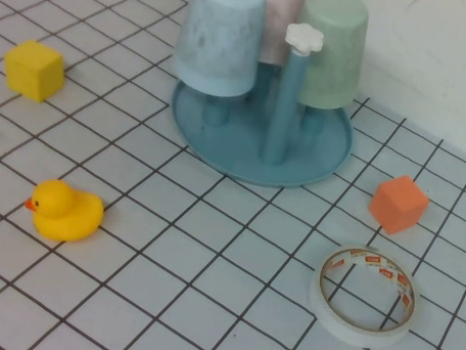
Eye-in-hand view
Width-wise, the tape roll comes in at 8.9 centimeters.
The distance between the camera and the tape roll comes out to 54.8 centimeters.
